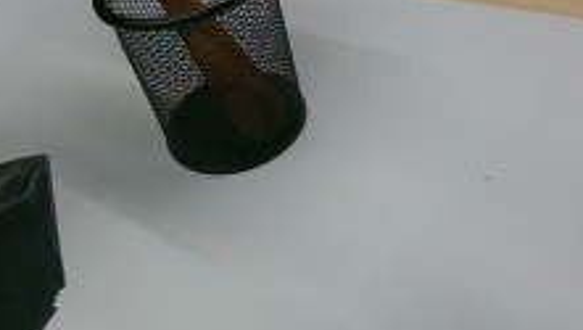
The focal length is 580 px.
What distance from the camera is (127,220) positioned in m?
0.29

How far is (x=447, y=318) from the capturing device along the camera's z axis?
225 mm

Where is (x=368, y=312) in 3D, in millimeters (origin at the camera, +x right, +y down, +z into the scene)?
(31, 59, 234)

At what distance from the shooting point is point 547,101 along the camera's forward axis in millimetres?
294

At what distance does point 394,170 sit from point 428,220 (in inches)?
1.38

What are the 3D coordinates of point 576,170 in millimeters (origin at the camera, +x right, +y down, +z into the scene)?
(129, 2, 261)

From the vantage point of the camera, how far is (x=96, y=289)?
268mm

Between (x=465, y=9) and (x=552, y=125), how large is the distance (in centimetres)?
11.7

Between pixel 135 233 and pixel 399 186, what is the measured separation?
0.13m

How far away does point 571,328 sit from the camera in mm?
213

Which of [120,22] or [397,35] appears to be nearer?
[120,22]

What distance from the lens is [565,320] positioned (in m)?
0.21

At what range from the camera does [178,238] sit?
28.0 centimetres

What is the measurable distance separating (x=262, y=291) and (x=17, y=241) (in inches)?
7.29

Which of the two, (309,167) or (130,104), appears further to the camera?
(130,104)

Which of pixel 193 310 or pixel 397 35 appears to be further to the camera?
pixel 397 35

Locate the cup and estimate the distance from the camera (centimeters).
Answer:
(236, 106), 27.7 centimeters

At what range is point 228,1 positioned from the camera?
23.7cm
